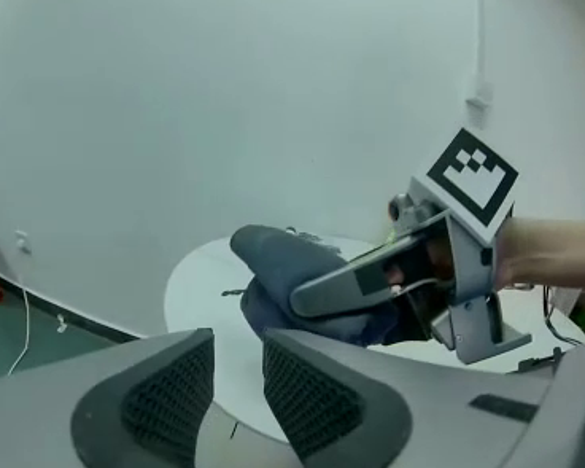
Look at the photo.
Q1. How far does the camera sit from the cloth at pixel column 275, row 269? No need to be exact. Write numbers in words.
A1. Two hundred six millimetres.

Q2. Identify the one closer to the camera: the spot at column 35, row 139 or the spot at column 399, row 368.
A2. The spot at column 399, row 368.

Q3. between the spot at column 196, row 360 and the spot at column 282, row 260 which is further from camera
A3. The spot at column 282, row 260.

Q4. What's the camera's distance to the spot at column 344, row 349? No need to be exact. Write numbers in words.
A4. Ninety-seven millimetres.

